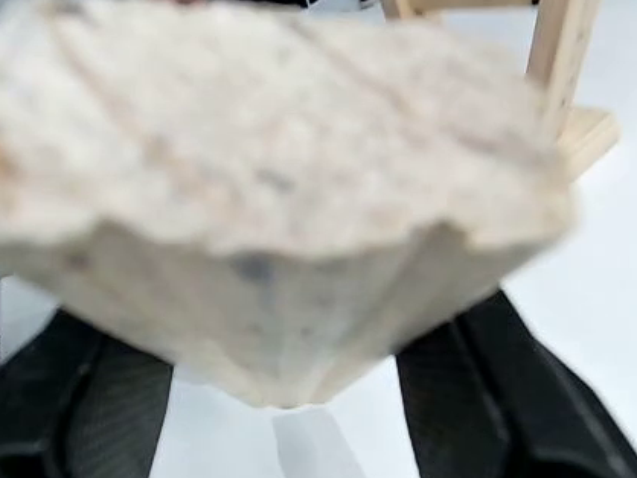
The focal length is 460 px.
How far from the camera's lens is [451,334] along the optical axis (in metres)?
0.07

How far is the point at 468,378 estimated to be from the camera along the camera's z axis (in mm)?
64

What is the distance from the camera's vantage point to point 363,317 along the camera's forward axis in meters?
0.06

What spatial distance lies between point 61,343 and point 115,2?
44 millimetres

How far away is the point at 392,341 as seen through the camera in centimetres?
7.6

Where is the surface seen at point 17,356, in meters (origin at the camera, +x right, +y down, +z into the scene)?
(-0.039, 0.016, 0.057)

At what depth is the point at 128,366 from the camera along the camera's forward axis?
6.6 centimetres

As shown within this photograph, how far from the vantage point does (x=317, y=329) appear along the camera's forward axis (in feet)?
0.21

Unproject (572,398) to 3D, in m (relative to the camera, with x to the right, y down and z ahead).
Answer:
(0.032, 0.021, 0.064)

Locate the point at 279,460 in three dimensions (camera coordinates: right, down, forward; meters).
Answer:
(-0.024, 0.133, 0.275)

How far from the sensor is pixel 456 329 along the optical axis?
2.65 inches

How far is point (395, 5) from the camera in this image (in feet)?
1.22

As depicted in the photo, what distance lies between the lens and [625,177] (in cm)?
33.0
